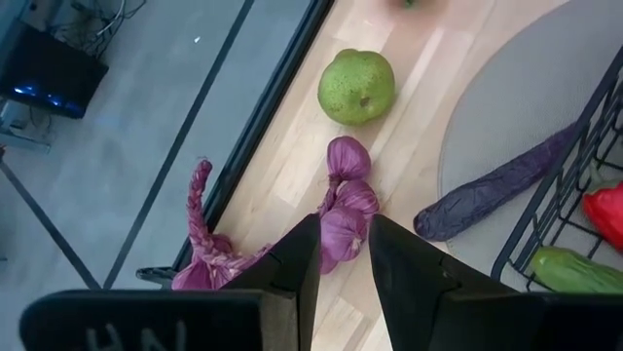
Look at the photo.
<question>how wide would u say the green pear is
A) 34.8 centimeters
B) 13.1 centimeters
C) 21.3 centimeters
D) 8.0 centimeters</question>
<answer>D) 8.0 centimeters</answer>
